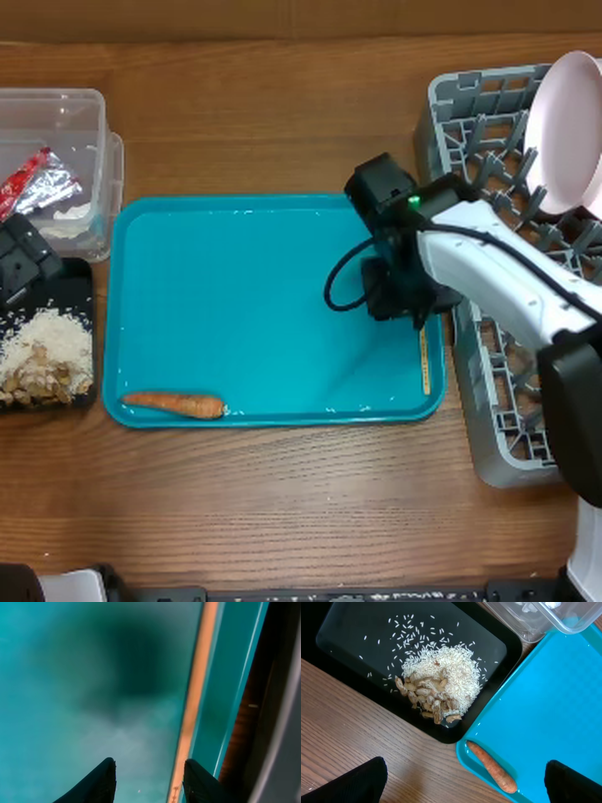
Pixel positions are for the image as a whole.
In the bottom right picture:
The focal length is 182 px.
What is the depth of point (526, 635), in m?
0.277
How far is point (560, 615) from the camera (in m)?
0.266
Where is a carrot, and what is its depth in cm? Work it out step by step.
Pixel: (491, 766)
Edge pixels: (467, 743), (515, 791)
Size in pixels = sqrt((515 - 467)^2 + (791 - 743)^2) = 68 px
Physical size: about 11.9 cm
Depth = focal length * physical size / size in pixels = 182 * 11.9 / 68 = 31.9 cm
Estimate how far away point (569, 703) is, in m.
0.311
